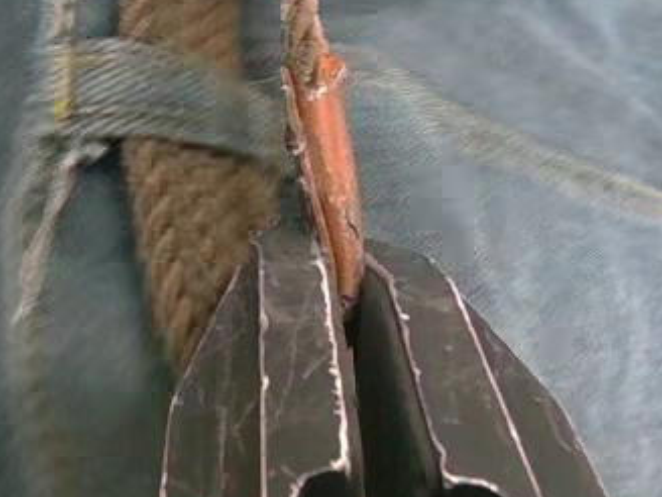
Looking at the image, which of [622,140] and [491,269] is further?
[622,140]

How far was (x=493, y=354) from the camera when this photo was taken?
0.07 metres

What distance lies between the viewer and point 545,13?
0.23 m

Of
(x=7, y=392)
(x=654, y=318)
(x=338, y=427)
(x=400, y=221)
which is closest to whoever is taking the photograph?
(x=338, y=427)

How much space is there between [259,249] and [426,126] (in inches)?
4.03

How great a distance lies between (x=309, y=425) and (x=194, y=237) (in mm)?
48

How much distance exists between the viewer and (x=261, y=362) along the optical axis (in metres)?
0.07

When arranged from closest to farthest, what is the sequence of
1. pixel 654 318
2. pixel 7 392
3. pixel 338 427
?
pixel 338 427, pixel 7 392, pixel 654 318

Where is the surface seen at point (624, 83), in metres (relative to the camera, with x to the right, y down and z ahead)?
(0.093, -0.052, 0.252)

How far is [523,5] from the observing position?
0.728ft

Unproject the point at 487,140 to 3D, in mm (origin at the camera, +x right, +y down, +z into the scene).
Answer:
(39, -27, 197)

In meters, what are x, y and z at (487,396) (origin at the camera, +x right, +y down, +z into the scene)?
(0.013, 0.012, 0.070)

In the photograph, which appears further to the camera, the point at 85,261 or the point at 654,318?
the point at 654,318

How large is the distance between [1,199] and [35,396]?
26 mm

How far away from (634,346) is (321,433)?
183mm

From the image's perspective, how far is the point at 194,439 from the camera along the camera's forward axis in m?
0.06

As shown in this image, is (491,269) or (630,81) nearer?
(491,269)

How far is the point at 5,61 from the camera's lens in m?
0.11

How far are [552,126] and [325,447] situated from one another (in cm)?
17.6

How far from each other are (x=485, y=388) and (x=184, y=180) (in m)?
0.05

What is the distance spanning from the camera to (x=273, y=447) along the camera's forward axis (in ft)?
0.20

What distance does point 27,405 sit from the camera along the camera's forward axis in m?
0.10

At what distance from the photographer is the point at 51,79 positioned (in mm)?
109
